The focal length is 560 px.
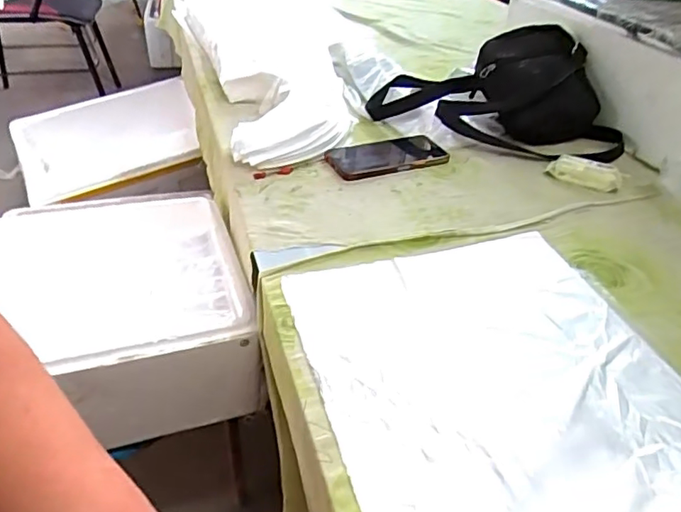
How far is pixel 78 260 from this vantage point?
0.79 m

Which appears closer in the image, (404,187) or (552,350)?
(552,350)

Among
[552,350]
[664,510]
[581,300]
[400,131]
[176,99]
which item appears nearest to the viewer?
[664,510]

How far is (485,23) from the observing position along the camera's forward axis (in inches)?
53.72

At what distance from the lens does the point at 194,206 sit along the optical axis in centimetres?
78.3

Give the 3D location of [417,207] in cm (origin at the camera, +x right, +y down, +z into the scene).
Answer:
(9.5, -5.9, 68.8)

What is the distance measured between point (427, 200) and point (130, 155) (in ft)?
5.07

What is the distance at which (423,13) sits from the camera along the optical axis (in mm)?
1466

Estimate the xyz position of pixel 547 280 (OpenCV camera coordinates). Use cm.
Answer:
(21.5, 2.5, 57.8)

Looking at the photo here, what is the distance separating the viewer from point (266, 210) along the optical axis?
67.3 centimetres

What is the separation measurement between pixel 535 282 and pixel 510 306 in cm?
5.4

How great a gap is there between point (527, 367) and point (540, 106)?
1.577 feet

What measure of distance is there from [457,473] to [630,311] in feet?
0.89

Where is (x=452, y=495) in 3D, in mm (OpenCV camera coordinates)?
(76, 164, 383)

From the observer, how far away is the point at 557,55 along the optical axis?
872mm

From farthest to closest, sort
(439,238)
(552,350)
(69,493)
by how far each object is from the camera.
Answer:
(439,238) → (552,350) → (69,493)

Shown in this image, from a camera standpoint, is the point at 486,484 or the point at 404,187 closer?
the point at 486,484

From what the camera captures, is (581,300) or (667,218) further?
(667,218)

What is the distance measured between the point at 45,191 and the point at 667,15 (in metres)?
1.70

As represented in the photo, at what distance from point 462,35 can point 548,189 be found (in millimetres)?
811

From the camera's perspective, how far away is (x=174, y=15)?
52.52 inches

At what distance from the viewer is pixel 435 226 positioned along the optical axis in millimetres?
660

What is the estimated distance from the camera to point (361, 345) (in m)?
0.49
